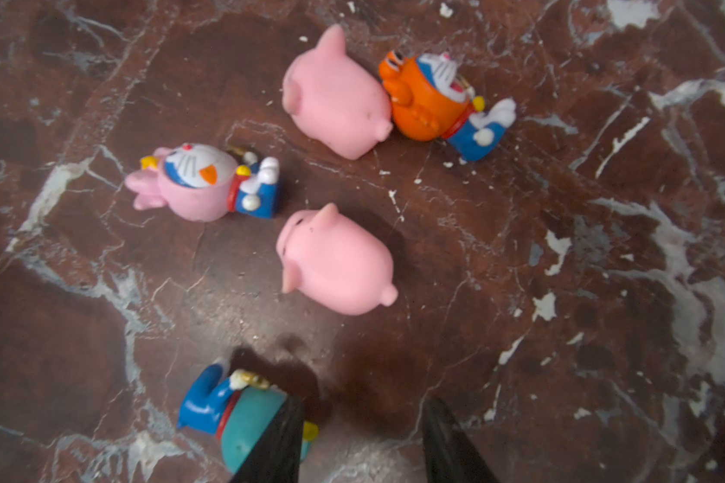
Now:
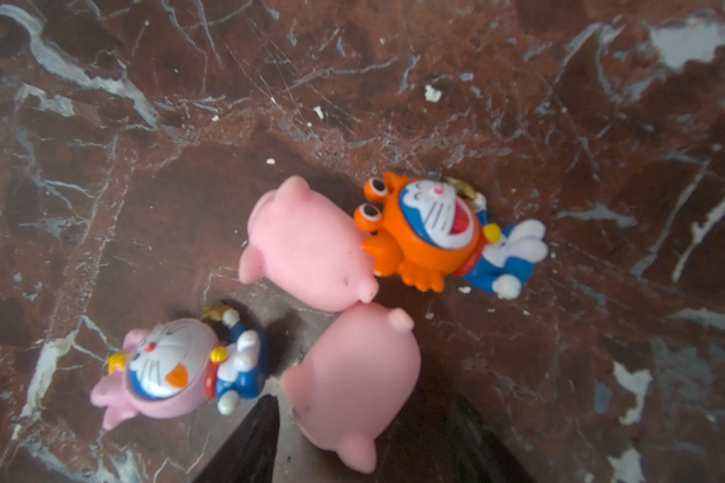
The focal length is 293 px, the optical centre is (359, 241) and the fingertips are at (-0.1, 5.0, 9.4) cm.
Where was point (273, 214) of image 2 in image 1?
[314, 57]
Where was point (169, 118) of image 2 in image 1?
out of view
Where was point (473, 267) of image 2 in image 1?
[460, 128]
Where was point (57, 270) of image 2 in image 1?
[79, 101]
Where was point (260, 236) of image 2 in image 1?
[300, 74]
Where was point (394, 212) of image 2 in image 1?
[411, 66]
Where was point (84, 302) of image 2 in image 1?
[104, 133]
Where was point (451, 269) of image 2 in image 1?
[445, 124]
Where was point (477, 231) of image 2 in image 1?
[468, 99]
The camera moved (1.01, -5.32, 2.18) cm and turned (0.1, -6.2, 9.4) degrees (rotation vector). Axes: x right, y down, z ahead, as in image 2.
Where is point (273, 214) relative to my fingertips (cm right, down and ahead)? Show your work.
Match in image 1: (314, 57)
Lens distortion: small
Corrected for the turn = (314, 57) rotated by (-0.1, 6.2, -9.4) degrees = (317, 68)
Disparity in y = 68 − 214 = -146 px
Pixels from centre = 68 − 241 = -173 px
Depth = (focal length × move down − pixels from centre × move ahead) / disparity = (293 × (-5.32) − (-173) × 2.18) / (-146) = (-1558.76 − (-377.14)) / (-146) = -1181.62 / (-146) = 8.1 cm
Right of the camera = (x − centre x) × depth / focal length = (273 − 359) × 8.1 / 293 = -2.4 cm
Down from the camera = (y − centre y) × depth / focal length = (214 − 241) × 8.1 / 293 = -0.7 cm
Offset = (right, down, depth) − fingertips = (-2.4, -0.7, 8.1) − (-0.1, 5.0, 9.4) = (-2.3, -5.7, -1.3) cm
Between the fingers? no
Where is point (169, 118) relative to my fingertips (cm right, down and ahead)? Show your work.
Match in image 1: out of view, so can't triangulate
Depth by eye ≈ 12.5 cm
Right of the camera ≈ -8.1 cm
Down from the camera ≈ -5.0 cm
Offset = (right, down, depth) − fingertips = (-8.1, -5.0, 12.5) − (-0.1, 5.0, 9.4) = (-8.0, -10.0, 3.1) cm
Between the fingers? no
